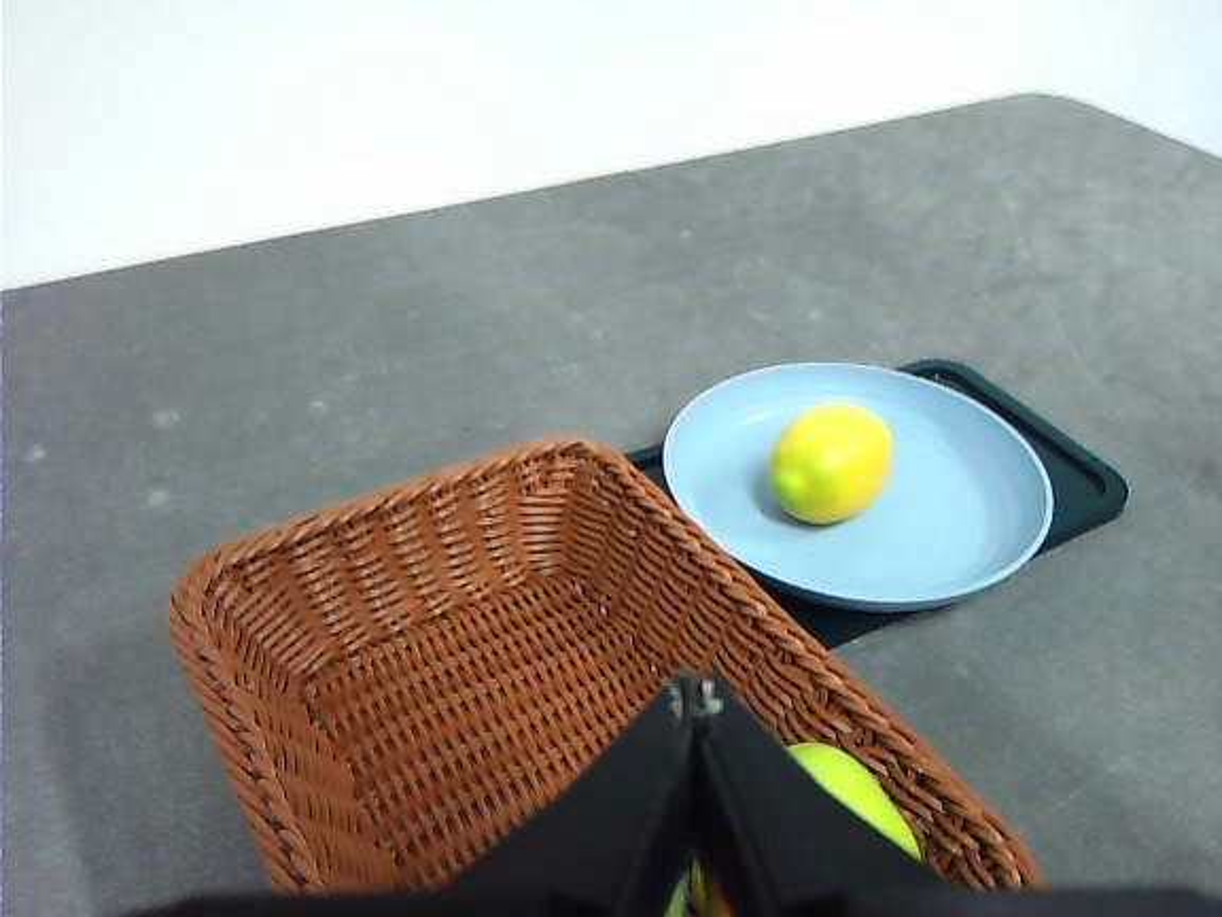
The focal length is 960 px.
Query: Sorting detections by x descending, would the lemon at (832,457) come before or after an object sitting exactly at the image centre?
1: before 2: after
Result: 1
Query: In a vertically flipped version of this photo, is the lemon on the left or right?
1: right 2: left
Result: 1
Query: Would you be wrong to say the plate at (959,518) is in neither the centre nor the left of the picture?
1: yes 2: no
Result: 2
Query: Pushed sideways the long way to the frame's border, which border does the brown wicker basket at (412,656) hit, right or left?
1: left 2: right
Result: 2
